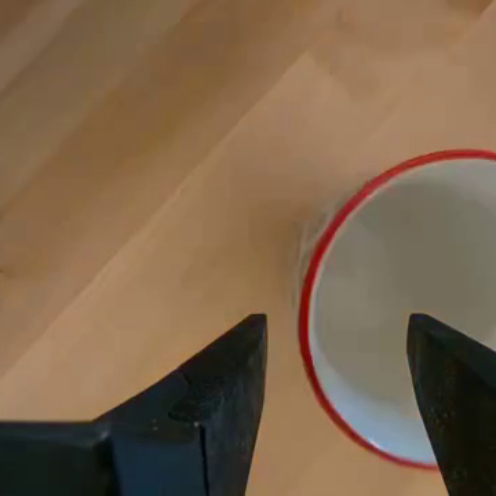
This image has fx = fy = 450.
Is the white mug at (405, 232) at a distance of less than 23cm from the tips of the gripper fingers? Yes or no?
Yes.
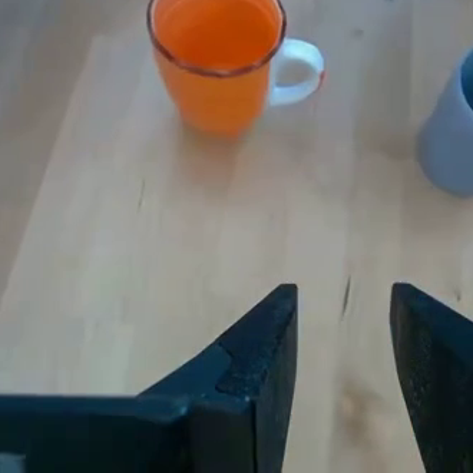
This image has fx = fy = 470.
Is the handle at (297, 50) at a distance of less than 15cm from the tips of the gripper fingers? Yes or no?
No.
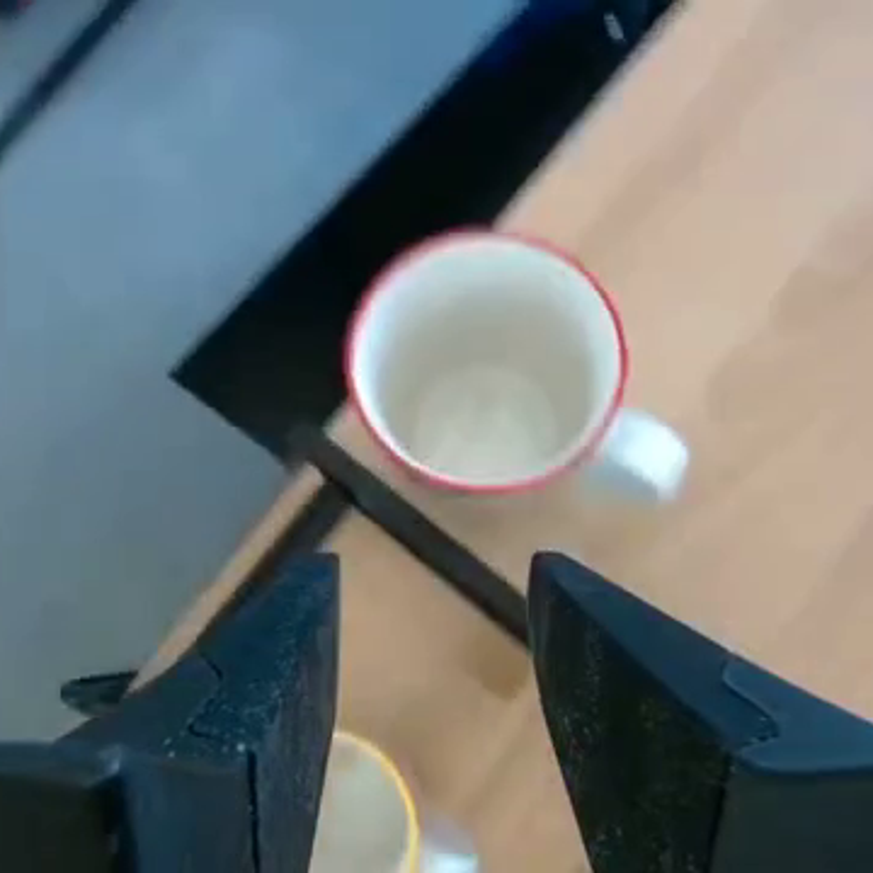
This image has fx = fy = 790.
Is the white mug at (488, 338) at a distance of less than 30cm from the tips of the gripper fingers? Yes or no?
Yes.
